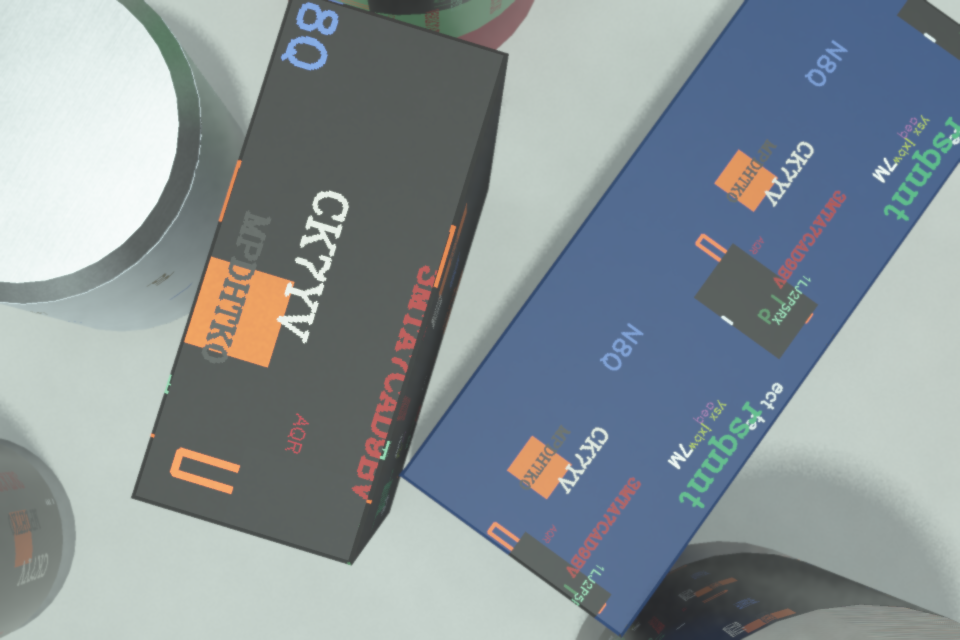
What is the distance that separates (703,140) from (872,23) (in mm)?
46

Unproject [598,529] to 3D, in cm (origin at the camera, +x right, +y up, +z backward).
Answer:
(2.6, -4.6, -35.1)

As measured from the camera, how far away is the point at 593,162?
1.467 feet

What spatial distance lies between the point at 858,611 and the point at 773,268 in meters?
0.10

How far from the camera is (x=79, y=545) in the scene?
0.44 m

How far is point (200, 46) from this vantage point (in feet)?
1.47

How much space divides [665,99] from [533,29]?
0.04 meters

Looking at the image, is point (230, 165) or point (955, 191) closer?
point (230, 165)

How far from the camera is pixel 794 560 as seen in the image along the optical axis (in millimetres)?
390

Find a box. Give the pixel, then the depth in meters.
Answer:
(328, 281), 0.277 meters

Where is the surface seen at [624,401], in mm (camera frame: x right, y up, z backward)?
(32, -18, -353)

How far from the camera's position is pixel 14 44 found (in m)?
0.34

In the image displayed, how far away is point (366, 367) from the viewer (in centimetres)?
27.6

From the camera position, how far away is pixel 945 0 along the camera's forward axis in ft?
1.48

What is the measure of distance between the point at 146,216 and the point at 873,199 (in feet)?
0.52

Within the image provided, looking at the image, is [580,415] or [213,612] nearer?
[580,415]

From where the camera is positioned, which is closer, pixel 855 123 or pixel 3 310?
pixel 855 123

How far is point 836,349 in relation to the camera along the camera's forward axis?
17.52 inches
